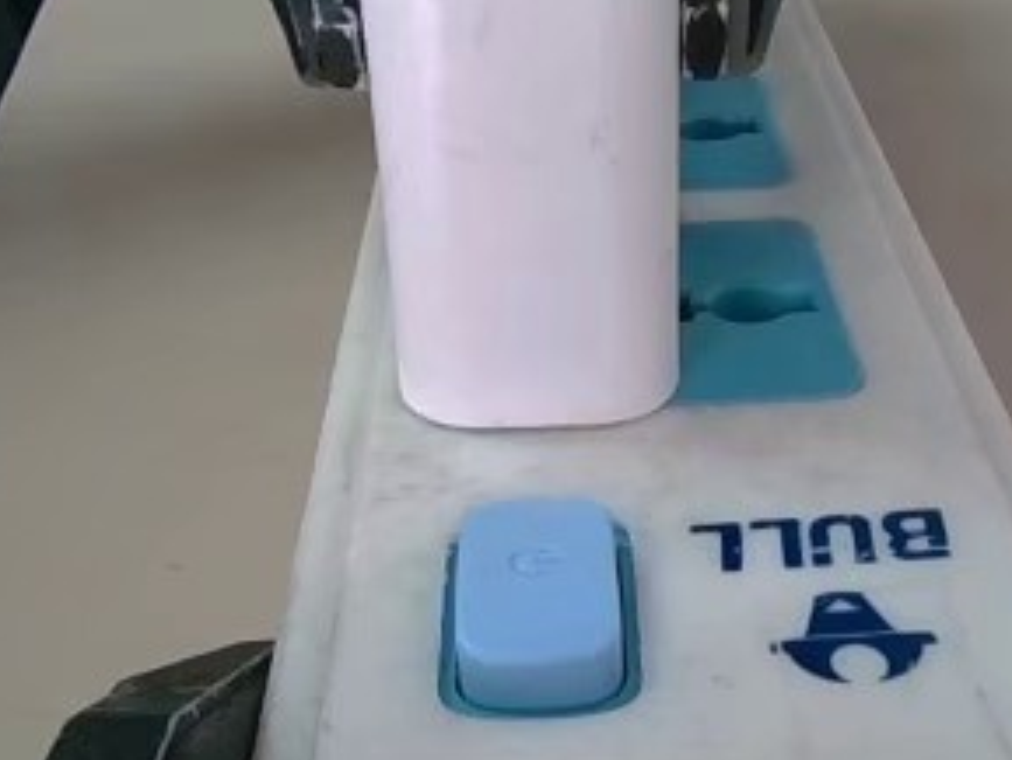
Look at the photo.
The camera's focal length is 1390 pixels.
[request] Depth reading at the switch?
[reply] 8.9 cm
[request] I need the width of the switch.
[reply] 1.1 cm
